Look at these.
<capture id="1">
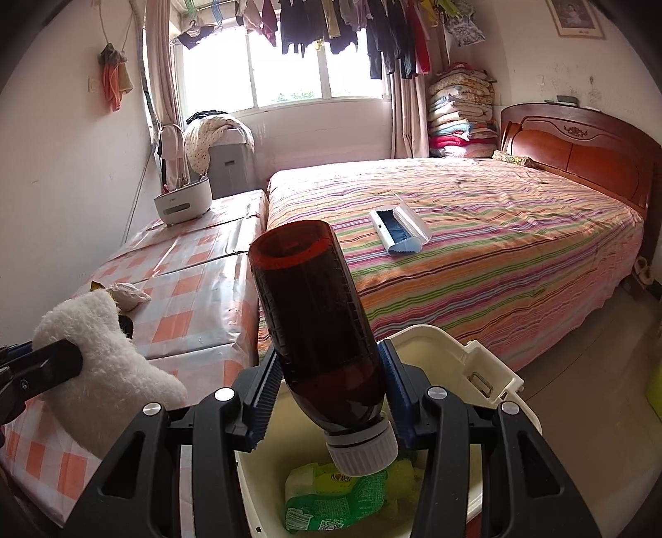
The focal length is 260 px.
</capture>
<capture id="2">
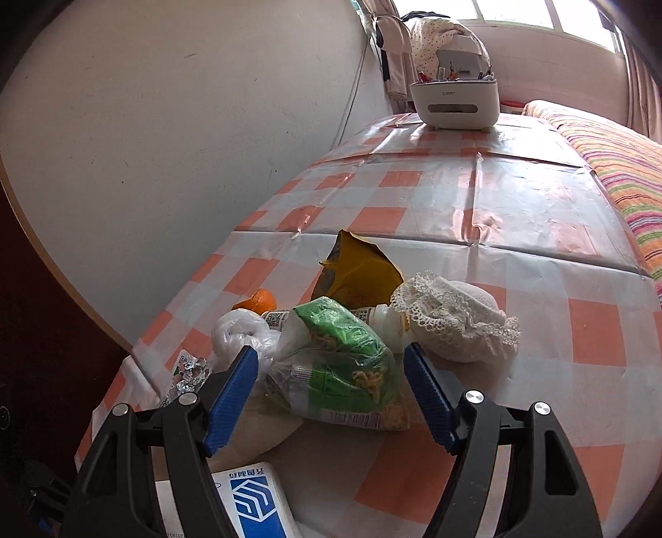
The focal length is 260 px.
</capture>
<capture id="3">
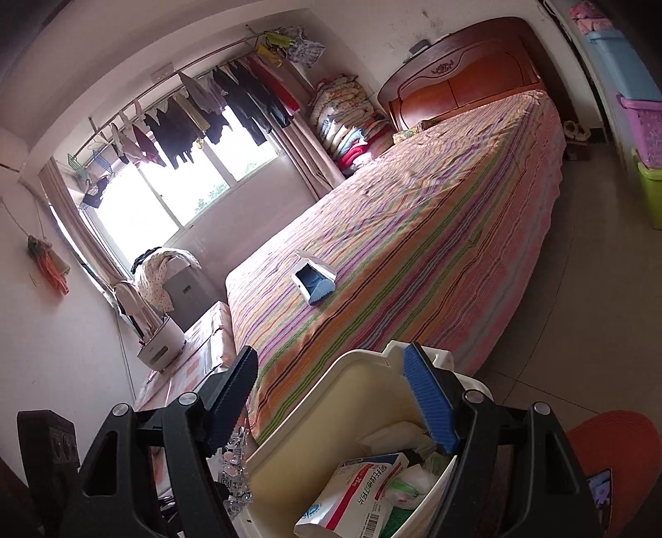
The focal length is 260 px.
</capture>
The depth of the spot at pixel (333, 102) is 210.2cm.
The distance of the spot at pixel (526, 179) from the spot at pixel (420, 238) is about 50.1cm.
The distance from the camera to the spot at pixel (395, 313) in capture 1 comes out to 32.4cm.
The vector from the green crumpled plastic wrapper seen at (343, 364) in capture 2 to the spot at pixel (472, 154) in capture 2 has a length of 41.1cm.
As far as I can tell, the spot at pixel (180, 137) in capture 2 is 42.0cm from the camera.
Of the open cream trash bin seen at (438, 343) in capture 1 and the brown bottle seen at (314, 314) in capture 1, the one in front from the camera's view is the brown bottle.
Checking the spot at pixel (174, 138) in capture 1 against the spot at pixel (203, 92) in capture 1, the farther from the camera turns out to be the spot at pixel (203, 92) in capture 1.
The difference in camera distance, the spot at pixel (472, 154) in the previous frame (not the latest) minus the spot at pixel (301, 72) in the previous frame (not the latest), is -29.9cm.
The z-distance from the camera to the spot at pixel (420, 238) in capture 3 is 41.7cm.
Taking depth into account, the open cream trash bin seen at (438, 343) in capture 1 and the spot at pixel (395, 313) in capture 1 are 10.2cm apart.
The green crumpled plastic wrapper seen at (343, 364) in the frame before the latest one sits 10.8cm from the camera.
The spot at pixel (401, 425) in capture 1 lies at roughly 7.2cm from the camera.
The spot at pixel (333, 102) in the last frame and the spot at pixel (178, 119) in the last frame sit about 152.9cm from each other.
